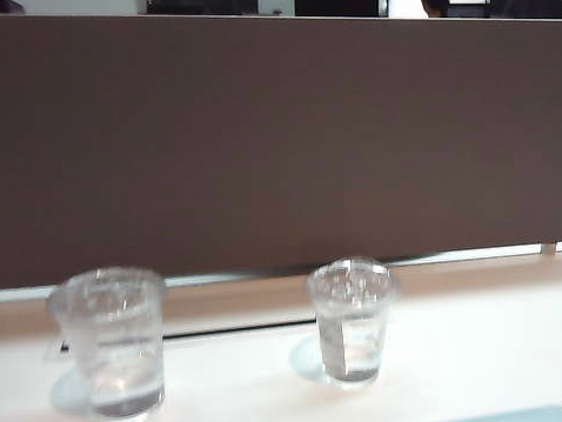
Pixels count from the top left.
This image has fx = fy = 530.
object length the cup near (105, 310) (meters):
0.14
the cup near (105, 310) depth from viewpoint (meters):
0.45
